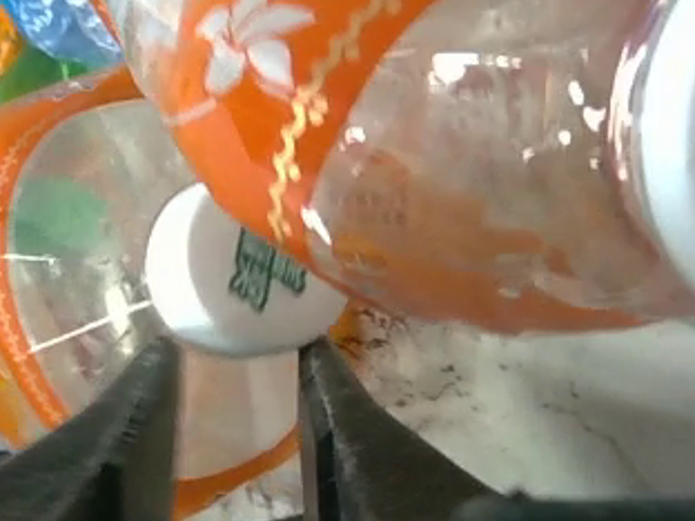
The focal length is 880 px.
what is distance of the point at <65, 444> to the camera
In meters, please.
0.096

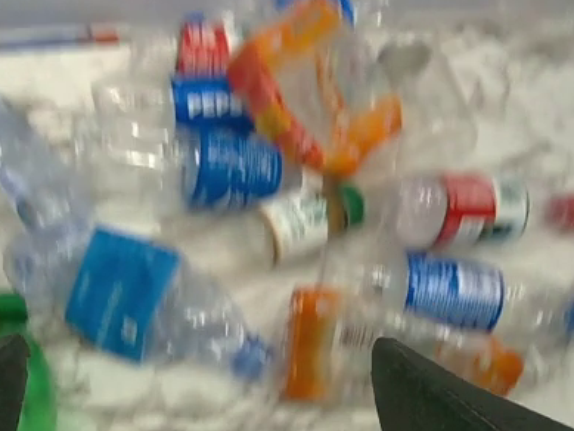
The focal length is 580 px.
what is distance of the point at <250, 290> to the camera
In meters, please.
0.467

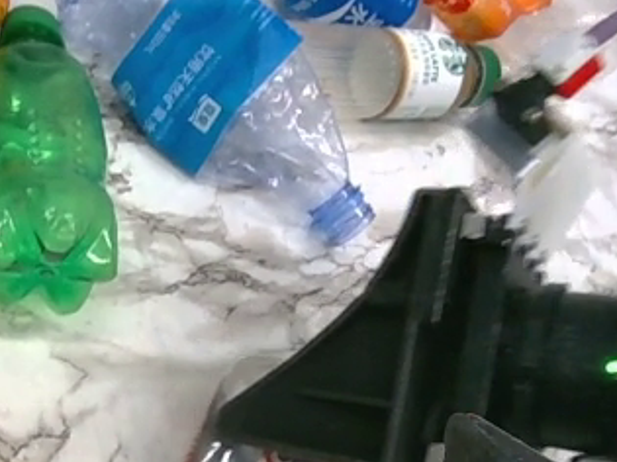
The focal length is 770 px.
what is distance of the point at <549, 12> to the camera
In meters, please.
0.665

